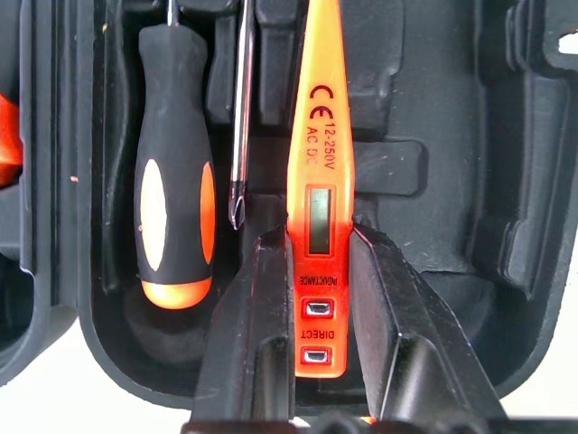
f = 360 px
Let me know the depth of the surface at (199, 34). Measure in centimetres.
10.8

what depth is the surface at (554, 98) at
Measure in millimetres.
101

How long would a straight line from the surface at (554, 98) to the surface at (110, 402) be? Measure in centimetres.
17.3

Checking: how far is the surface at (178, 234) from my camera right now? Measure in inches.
4.0

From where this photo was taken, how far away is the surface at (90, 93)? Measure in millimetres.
96

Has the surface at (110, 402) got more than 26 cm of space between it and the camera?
no

